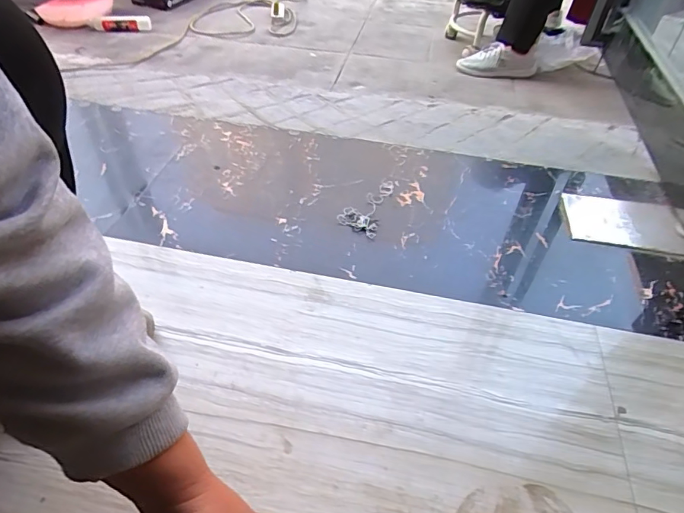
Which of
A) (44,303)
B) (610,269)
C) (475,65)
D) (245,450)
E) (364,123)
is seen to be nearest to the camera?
(44,303)

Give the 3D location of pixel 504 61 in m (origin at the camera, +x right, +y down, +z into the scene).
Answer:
(0.533, -0.643, 1.513)

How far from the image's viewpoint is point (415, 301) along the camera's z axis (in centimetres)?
65.7

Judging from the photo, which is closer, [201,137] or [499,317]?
[499,317]

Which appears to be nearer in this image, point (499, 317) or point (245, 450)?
point (245, 450)

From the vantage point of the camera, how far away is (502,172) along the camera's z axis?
2.919 ft

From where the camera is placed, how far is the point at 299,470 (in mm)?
488

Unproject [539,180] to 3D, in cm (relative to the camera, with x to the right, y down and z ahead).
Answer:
(37.6, -14.5, 87.5)

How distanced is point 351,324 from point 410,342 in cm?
8.2

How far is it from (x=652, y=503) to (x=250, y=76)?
4.459ft

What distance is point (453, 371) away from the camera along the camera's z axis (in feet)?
1.90

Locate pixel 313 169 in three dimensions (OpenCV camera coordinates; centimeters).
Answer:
(-5.3, -16.5, 87.1)

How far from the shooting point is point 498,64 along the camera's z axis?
1512 millimetres

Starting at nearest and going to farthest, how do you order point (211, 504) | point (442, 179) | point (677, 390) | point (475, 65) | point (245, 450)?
point (211, 504), point (245, 450), point (677, 390), point (442, 179), point (475, 65)

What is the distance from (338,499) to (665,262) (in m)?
0.62

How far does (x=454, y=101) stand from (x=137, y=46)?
110.3cm

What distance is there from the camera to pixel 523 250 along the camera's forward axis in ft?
2.42

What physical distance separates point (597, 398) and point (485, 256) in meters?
0.26

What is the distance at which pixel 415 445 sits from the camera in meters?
0.51

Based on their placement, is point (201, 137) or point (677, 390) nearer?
point (677, 390)

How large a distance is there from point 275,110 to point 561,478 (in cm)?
94.2

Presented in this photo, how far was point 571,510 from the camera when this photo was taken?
0.47 metres

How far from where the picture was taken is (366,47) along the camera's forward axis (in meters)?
1.61
